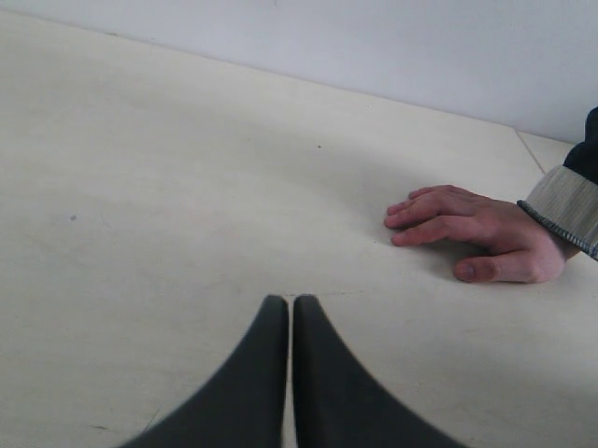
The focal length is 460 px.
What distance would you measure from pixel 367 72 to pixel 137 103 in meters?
0.323

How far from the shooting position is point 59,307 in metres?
0.292

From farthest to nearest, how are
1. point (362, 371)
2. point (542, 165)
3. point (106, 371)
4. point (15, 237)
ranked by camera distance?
point (542, 165)
point (15, 237)
point (106, 371)
point (362, 371)

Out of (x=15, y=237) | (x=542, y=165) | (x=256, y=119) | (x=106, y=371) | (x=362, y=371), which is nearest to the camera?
(x=362, y=371)

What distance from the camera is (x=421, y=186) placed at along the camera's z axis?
0.511 metres

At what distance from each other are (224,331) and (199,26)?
0.458 metres

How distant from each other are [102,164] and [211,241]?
0.428 ft

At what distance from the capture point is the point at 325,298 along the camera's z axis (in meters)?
0.348

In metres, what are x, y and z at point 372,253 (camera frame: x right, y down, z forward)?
(0.065, 0.043, 0.402)

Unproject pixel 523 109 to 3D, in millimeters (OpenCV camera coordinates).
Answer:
(338, -141, 695)

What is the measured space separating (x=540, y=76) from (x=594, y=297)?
360mm

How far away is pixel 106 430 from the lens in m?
0.243

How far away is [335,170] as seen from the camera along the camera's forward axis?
49.4cm

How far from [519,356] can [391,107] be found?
1.328ft

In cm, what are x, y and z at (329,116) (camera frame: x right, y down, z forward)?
(4.1, -11.4, 59.5)

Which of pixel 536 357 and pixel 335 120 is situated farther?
pixel 335 120

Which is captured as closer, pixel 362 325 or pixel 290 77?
pixel 362 325

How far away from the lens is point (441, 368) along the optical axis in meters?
0.324

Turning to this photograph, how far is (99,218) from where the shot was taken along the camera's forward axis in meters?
0.359

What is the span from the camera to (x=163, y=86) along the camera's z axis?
55.3 centimetres

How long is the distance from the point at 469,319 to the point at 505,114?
1.446 ft

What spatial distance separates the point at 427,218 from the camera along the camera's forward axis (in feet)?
1.401

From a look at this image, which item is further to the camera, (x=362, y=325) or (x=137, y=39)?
(x=137, y=39)
